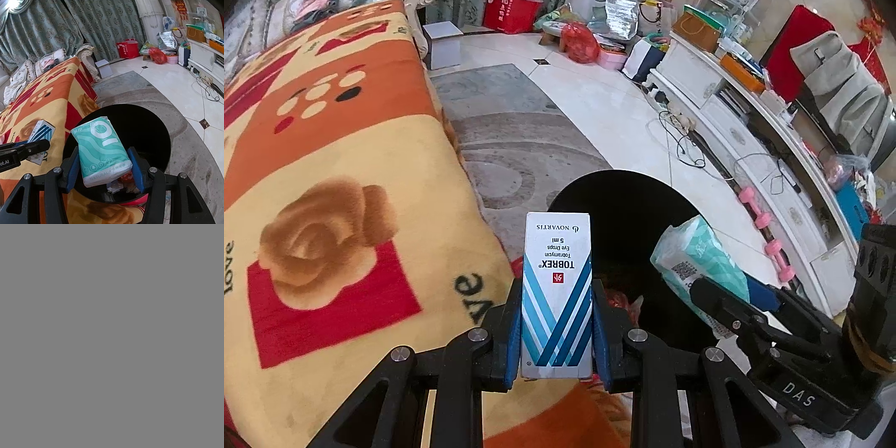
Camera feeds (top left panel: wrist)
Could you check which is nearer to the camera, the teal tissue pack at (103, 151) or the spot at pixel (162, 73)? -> the teal tissue pack at (103, 151)
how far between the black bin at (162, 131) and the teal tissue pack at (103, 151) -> 0.13 m
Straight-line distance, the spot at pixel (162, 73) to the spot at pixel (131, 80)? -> 0.44 m
